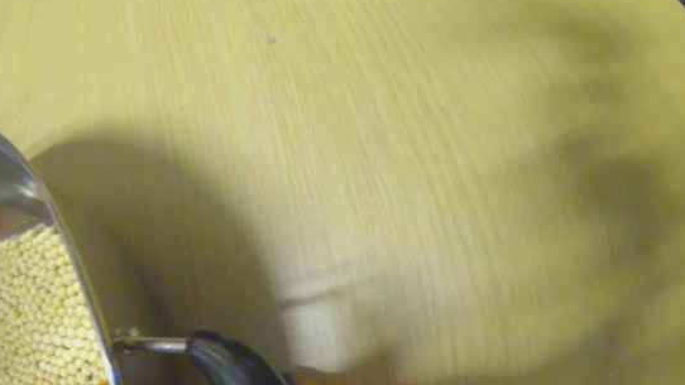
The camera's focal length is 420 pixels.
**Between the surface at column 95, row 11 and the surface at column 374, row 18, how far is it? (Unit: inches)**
7.8

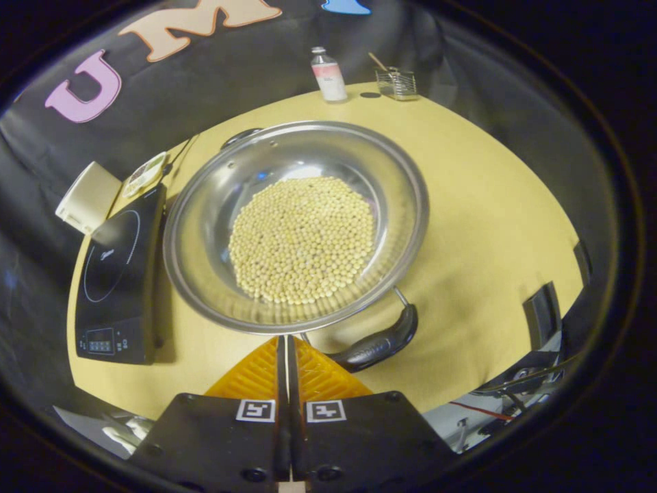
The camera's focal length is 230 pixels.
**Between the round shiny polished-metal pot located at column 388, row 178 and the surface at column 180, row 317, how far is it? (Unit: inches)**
12.7

